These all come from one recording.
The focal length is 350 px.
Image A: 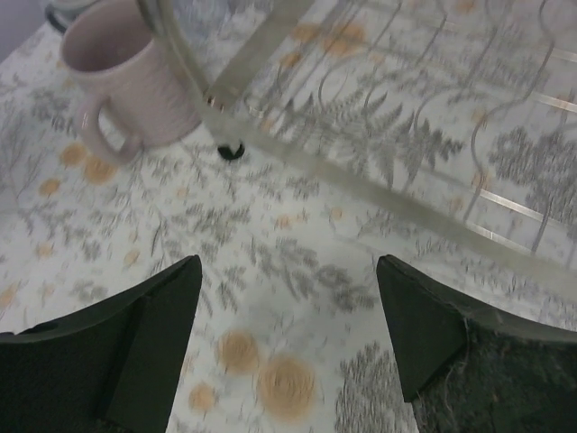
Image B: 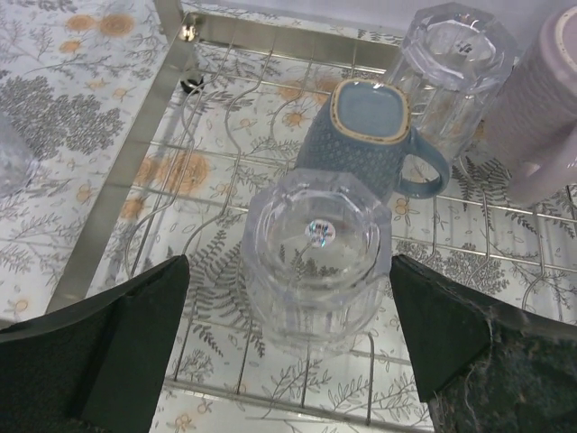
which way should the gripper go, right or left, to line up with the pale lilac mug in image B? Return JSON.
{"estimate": "right"}
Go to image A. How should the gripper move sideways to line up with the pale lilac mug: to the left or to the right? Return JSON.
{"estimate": "left"}
